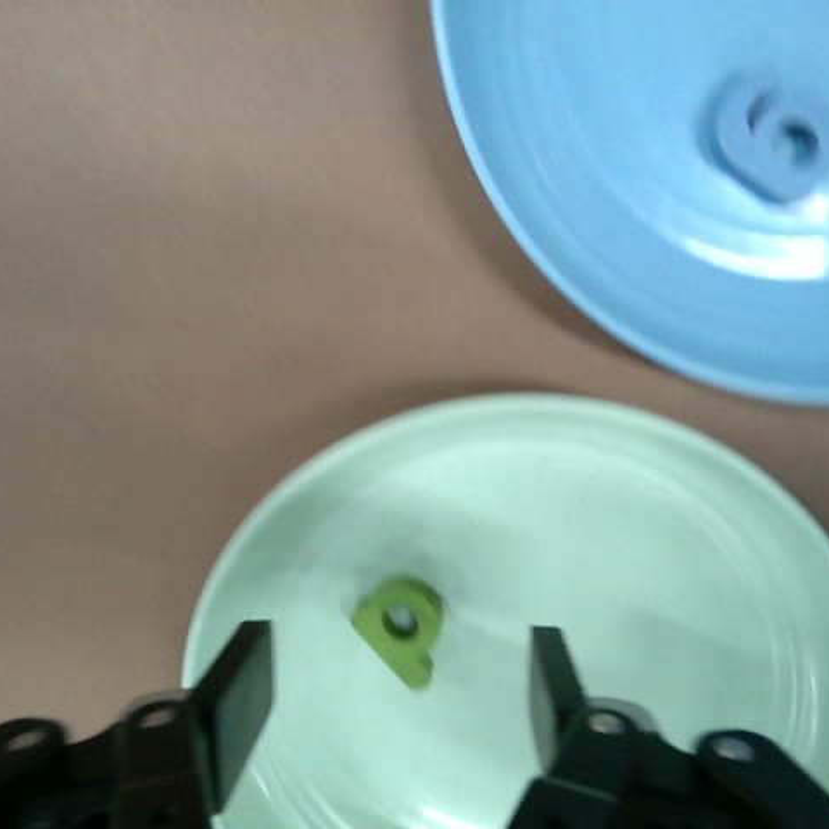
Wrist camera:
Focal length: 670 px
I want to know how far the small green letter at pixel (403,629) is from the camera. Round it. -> roughly 20cm
